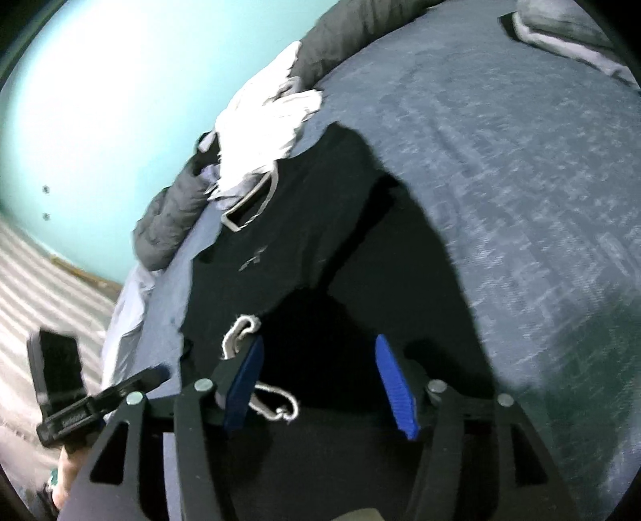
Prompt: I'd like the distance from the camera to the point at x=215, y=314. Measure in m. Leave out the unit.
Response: 0.340

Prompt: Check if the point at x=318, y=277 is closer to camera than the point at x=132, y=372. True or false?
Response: True

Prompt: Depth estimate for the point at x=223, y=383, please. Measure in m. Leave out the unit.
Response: 0.077

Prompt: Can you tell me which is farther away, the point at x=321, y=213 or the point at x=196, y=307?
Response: point at x=196, y=307

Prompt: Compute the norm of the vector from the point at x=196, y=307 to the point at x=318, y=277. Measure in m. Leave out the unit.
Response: 0.306

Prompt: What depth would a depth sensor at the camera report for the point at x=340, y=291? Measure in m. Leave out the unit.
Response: 0.200

